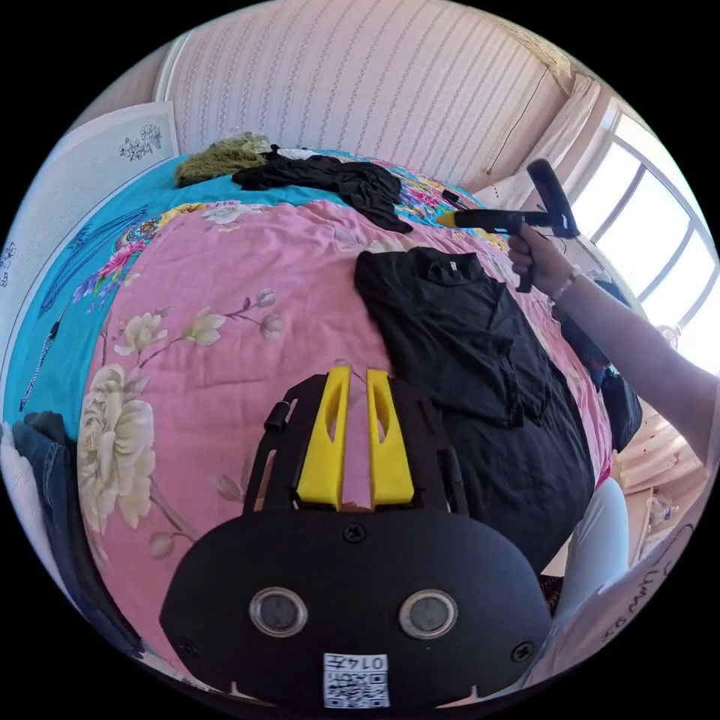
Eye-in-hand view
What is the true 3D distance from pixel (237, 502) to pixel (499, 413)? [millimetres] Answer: My estimate is 318 mm.
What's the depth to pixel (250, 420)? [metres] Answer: Somewhere near 0.170 m.
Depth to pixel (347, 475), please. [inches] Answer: Somewhere near 6.5 in.
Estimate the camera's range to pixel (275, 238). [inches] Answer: Looks like 11.1 in.
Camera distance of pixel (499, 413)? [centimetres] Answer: Roughly 25.0 cm.
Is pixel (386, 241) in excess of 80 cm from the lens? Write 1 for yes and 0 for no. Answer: 0
